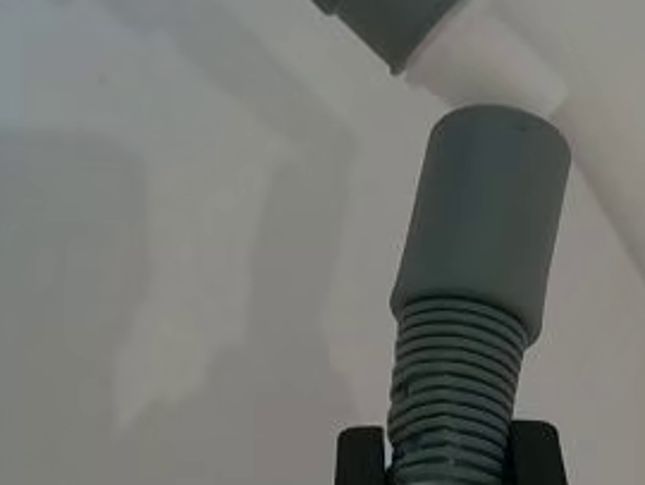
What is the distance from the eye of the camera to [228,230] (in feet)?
0.958

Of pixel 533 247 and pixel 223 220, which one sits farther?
pixel 223 220

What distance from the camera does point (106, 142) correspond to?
0.291 m

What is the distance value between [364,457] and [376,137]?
189 millimetres

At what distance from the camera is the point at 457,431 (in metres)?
0.155

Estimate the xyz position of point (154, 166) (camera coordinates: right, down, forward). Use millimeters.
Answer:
(-50, -22, 293)

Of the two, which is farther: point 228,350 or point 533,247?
point 228,350

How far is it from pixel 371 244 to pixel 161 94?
80 millimetres

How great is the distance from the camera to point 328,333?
289 millimetres

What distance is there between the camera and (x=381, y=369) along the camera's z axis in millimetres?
291

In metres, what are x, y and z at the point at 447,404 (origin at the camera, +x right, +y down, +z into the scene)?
(0.021, 0.028, 0.157)

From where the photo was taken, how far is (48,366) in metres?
0.257

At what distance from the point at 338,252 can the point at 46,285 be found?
8.9 centimetres

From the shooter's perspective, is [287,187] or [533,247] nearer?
[533,247]

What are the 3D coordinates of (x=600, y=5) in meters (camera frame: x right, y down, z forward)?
(0.119, -0.100, 0.408)

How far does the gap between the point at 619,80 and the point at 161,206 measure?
0.727ft

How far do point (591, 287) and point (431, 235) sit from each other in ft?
0.668

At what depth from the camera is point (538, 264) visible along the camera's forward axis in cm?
16.6

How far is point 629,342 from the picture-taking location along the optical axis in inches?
13.63

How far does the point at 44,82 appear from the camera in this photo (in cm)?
29.2

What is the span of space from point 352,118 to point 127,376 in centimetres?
12.3
